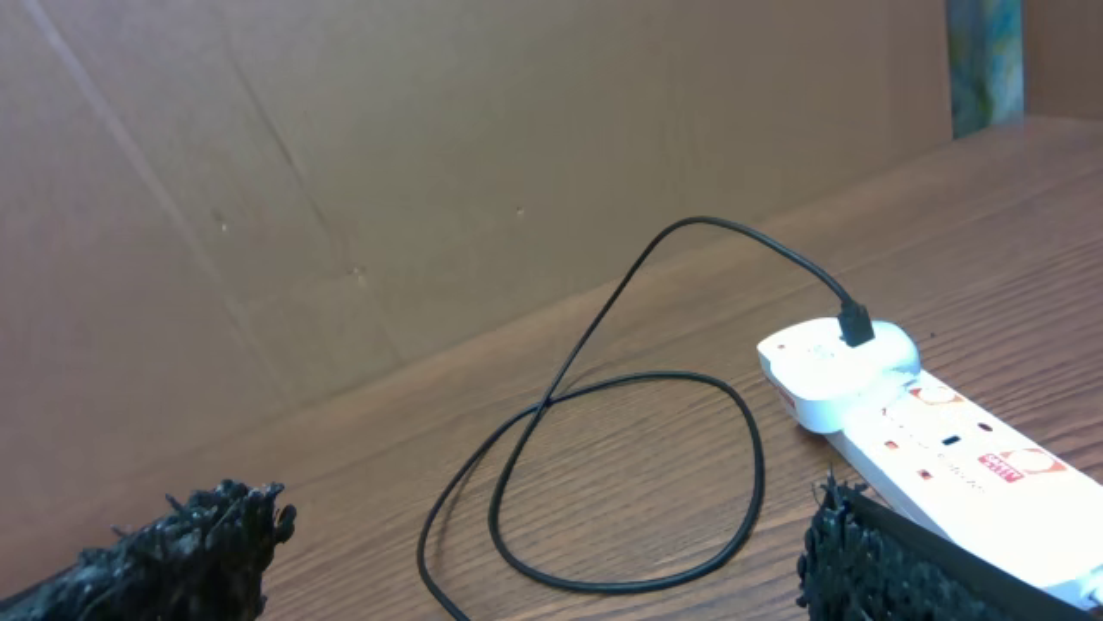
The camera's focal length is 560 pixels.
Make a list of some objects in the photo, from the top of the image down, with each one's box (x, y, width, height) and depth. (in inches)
black cable: [417, 216, 455, 403]; 11.5 in
white power strip: [758, 319, 345, 290]; 10.0 in

